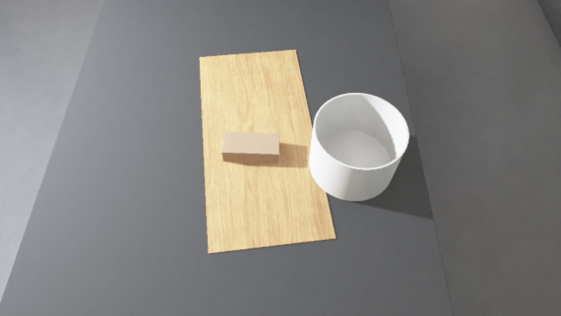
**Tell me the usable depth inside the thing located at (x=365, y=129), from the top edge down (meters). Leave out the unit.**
0.137

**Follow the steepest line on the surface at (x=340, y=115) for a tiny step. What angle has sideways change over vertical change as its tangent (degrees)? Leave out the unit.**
1

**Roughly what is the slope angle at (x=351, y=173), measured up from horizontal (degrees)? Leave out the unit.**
90

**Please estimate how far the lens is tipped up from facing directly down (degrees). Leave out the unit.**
33

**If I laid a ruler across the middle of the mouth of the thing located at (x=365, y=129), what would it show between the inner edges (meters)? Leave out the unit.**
0.201

